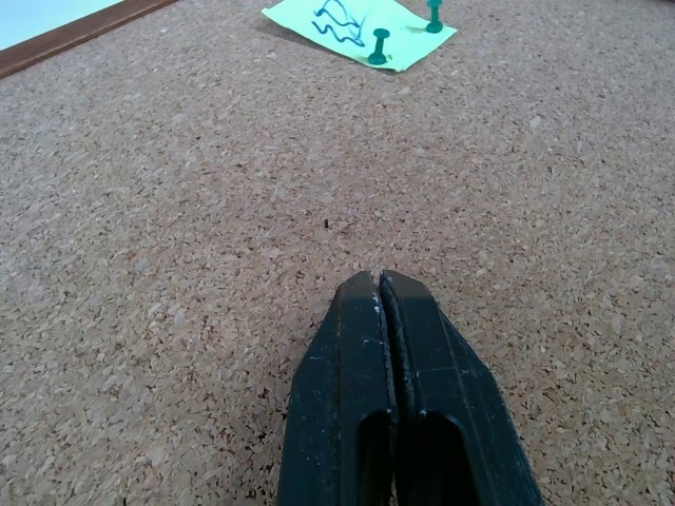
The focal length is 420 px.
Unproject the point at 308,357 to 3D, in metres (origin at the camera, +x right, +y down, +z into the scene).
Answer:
(-0.005, 0.018, 0.074)

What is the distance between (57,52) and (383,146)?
0.505 feet

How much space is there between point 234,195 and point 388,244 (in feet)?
0.164

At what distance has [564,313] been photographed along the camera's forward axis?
106 millimetres

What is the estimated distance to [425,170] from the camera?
0.136m

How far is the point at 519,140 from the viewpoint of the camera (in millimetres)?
145

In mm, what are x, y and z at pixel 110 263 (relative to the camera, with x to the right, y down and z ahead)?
(-62, 3, 114)

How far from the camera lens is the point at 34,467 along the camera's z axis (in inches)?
3.28

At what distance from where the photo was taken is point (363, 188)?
0.131 meters

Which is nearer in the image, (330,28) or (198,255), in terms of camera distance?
(198,255)

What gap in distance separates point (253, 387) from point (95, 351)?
3.9 cm

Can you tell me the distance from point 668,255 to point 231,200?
0.128 metres

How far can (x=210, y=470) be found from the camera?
0.273ft

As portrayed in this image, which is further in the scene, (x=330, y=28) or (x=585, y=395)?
(x=330, y=28)

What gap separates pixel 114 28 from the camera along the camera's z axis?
0.641 ft

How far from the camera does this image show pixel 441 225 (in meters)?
0.123

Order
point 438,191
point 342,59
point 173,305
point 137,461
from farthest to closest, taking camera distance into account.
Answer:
1. point 342,59
2. point 438,191
3. point 173,305
4. point 137,461

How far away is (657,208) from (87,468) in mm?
166

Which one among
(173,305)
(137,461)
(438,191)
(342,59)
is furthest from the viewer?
(342,59)

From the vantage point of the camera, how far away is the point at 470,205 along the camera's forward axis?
127mm

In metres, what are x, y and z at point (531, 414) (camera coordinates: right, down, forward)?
(0.043, 0.036, 0.091)

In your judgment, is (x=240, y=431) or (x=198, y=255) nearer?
(x=240, y=431)

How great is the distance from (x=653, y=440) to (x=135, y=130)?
0.175m
